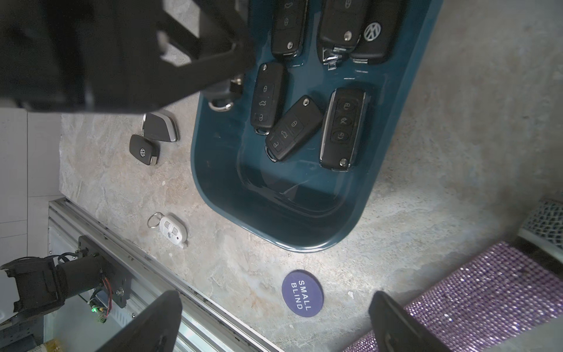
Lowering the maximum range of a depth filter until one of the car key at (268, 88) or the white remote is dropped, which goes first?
the white remote
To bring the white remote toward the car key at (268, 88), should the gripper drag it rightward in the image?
yes
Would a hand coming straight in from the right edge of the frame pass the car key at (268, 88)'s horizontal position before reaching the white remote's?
yes
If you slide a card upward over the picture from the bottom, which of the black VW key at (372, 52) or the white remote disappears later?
the black VW key
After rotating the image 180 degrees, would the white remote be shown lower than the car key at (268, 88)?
no
